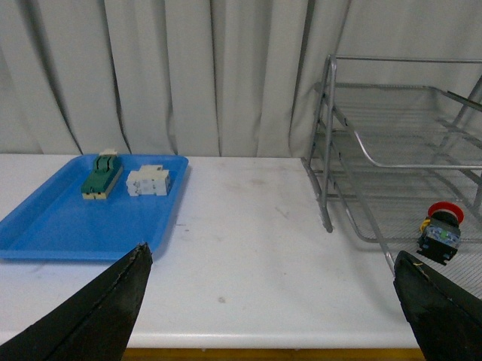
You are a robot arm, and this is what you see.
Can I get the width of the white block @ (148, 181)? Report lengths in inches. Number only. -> 3.2
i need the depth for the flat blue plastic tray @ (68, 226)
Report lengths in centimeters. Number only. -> 51.4
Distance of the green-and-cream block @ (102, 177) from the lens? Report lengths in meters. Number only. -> 0.604
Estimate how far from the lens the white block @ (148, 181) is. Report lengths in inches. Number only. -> 23.0
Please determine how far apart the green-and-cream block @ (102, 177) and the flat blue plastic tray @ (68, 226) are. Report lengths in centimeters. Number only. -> 12.7
